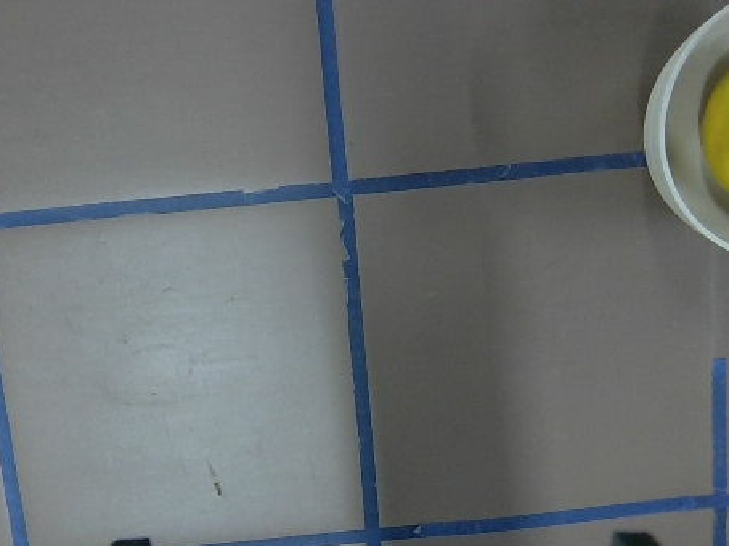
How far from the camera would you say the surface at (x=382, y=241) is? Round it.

49 centimeters

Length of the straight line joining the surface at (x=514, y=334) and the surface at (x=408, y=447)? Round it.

11 centimeters

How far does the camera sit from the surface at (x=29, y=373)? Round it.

49 centimeters

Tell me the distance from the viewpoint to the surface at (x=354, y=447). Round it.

52 centimeters

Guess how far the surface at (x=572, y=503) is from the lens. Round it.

54 centimeters

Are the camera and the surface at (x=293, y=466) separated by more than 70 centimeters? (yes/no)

no

